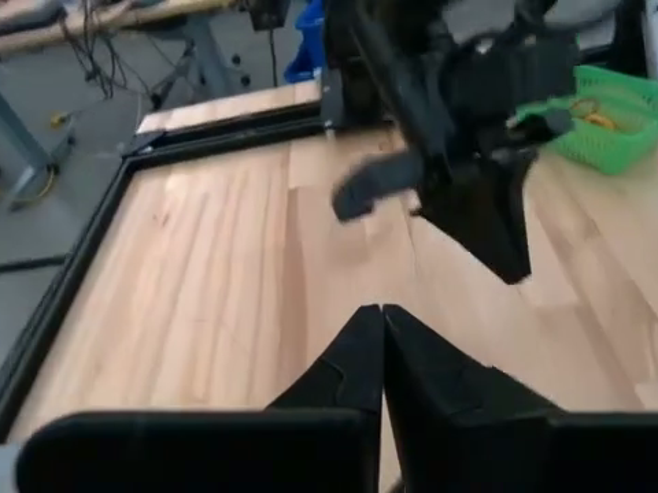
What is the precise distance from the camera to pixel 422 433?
7.0cm

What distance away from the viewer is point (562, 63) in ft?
0.792

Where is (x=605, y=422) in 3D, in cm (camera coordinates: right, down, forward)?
(2.1, 1.4, 3.3)

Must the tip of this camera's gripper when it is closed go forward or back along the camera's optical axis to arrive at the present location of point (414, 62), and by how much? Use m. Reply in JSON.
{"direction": "forward", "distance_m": 0.153}

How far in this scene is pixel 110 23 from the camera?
5.284ft

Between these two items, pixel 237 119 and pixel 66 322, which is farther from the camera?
pixel 237 119

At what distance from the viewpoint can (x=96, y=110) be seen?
119.11 inches

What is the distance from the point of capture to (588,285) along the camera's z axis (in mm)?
386

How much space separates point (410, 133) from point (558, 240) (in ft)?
0.821

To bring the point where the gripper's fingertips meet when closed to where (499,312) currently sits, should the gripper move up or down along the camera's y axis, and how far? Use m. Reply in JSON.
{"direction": "down", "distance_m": 0.039}

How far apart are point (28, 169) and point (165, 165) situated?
7.808 feet

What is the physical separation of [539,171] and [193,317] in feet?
1.365

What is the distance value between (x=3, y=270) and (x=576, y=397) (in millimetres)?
2352

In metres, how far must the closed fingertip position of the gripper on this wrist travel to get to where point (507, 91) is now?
0.181

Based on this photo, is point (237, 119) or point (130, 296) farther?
point (237, 119)

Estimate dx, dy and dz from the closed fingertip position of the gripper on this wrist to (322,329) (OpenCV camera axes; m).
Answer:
(-0.019, 0.058, 0.308)

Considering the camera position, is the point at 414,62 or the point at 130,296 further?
the point at 130,296

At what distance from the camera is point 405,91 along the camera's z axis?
0.857 feet

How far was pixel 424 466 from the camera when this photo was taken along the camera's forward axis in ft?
0.230

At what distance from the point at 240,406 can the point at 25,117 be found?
3.582 m

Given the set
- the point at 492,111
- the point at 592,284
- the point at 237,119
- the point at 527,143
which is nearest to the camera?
the point at 492,111

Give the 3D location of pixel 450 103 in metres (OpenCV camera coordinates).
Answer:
(0.072, -0.085, 0.261)

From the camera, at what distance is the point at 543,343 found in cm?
35.9

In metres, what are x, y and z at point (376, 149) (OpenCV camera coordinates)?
(0.064, -0.131, 0.601)

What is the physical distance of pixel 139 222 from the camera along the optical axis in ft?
1.981

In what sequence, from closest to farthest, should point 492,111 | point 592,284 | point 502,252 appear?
point 492,111, point 502,252, point 592,284

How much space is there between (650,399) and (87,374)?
490mm
